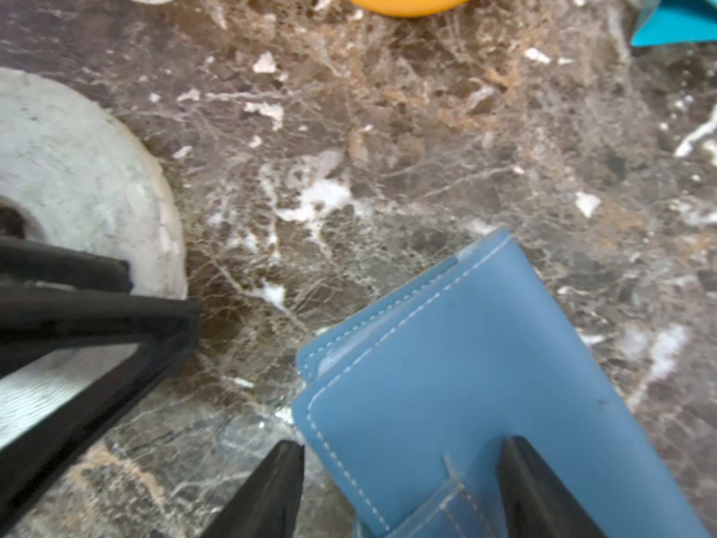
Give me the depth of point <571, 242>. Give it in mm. 101 mm.
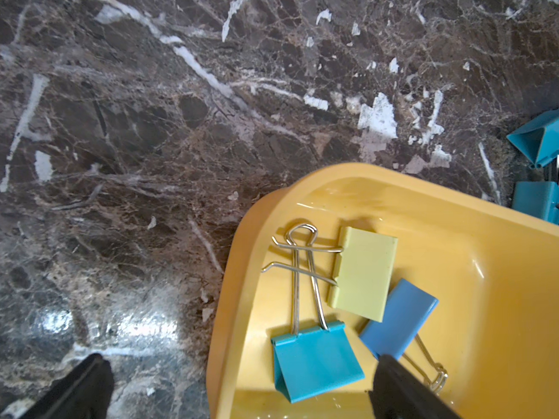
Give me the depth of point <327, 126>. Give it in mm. 192 mm.
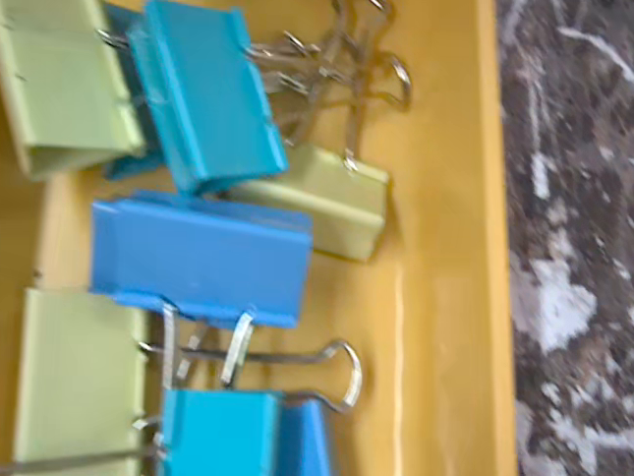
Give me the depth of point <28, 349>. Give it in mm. 199 mm.
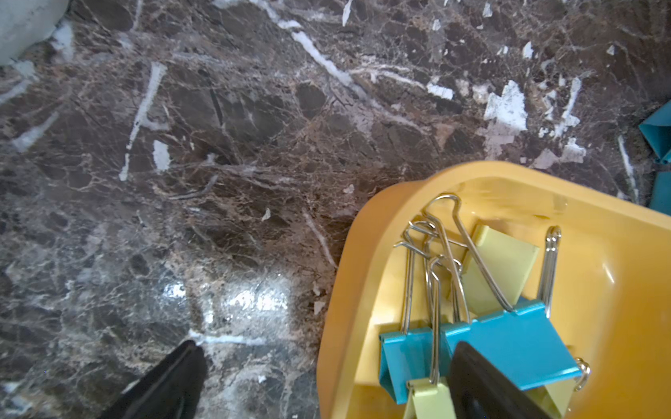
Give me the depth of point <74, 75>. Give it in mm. 116 mm.
